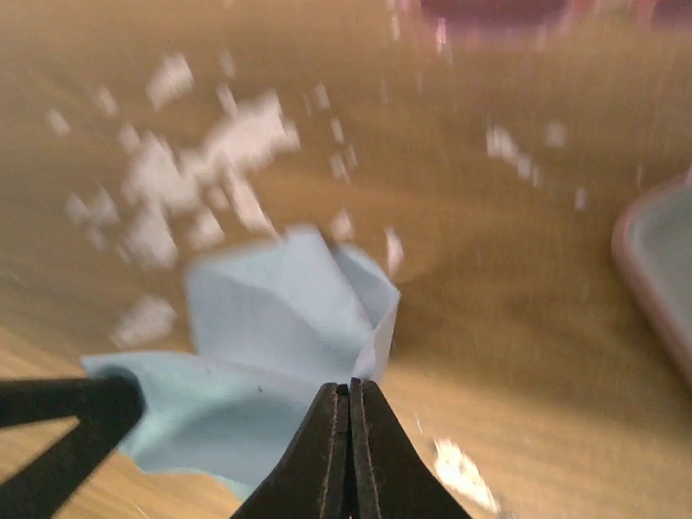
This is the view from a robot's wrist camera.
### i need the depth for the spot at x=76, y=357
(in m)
~0.210 meters.

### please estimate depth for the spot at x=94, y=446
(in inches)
~4.9 inches.

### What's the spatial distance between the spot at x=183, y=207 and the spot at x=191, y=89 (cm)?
~5.9 centimeters.

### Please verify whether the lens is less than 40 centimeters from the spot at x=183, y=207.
Yep.

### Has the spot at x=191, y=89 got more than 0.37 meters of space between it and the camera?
Nope.

